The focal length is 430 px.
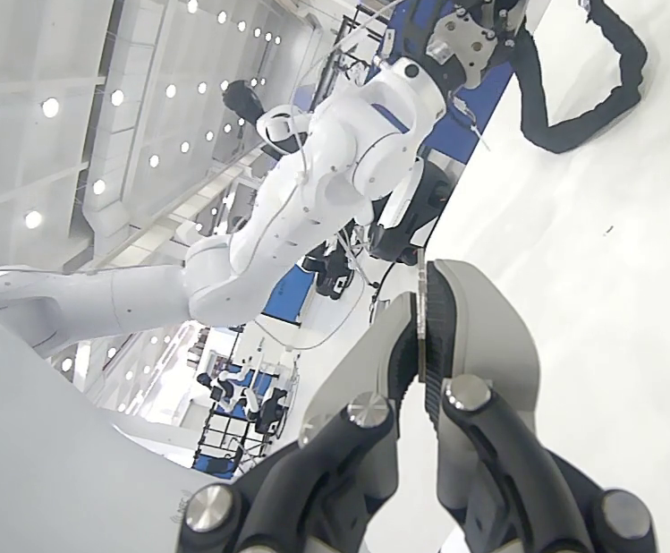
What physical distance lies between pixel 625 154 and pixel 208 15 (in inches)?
262.55

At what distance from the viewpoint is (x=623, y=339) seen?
0.973 ft

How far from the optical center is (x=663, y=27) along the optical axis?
0.390 metres

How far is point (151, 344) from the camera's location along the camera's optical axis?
5614 millimetres

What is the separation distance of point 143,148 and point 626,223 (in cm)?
638.0

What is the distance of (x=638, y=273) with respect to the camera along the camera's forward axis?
1.009 ft

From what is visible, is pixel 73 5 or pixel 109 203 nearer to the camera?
pixel 73 5

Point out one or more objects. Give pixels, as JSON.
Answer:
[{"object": "thin key", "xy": [422, 302]}]

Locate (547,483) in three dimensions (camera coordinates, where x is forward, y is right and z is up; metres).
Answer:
(0.064, 0.035, -0.034)

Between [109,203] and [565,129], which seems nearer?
[565,129]

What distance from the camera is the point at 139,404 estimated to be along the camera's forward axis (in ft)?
17.667

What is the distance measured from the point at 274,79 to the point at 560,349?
659.3 centimetres

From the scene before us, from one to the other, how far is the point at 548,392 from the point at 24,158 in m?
5.097

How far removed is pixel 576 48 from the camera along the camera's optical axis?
548 mm

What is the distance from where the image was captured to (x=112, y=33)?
4.707 m

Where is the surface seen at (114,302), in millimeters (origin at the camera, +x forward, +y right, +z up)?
(594, -279, -35)

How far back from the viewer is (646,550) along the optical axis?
0.054 m

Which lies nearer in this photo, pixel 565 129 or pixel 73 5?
pixel 565 129
